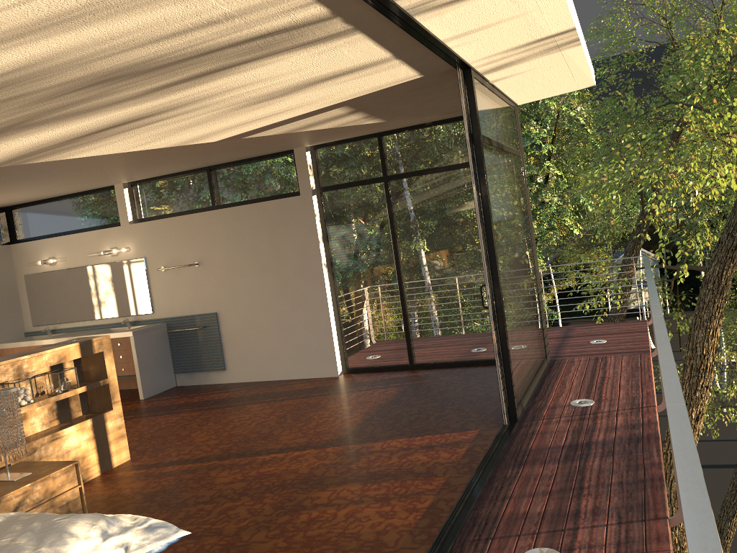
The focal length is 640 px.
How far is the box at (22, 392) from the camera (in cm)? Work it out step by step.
Endpoints: (0, 389), (33, 389)
True span ≈ 22.0 cm
Apparent span = 33 − 0 = 33 px
Depth = focal length × true span / apparent span = 640 × 22.0 / 33 = 426.7 cm
